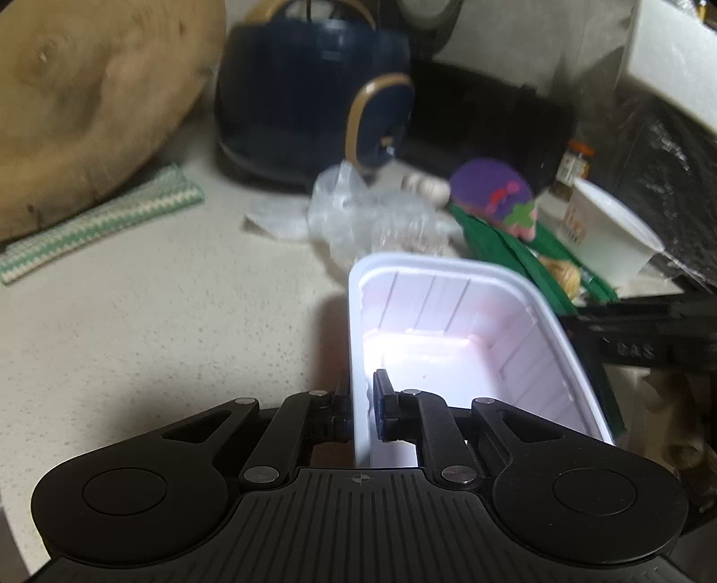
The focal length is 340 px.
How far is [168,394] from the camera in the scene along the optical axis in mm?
158

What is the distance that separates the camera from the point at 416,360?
20.0cm

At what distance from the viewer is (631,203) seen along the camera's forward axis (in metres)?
0.403

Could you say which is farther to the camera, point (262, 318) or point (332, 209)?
point (332, 209)

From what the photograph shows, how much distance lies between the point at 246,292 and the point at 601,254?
1.158 feet

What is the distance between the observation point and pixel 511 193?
0.315 metres

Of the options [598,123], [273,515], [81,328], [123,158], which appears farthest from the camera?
[598,123]

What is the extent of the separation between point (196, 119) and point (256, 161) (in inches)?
6.33

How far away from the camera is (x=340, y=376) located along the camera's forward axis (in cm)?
19.0

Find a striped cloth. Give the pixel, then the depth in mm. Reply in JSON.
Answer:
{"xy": [99, 224], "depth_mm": 234}

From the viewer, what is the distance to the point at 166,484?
5.2cm

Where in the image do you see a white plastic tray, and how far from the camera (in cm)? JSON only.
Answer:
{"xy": [453, 332], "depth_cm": 21.3}

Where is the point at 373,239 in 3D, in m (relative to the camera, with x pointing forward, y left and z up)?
(0.247, -0.010, 0.043)

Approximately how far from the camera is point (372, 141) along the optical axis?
296mm

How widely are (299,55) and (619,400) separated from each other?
15.15 inches

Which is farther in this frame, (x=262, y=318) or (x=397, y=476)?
(x=262, y=318)

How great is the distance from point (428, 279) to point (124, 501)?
0.174 meters

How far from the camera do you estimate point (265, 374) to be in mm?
181

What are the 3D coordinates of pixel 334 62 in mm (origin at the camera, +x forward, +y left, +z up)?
(235, 22, 200)
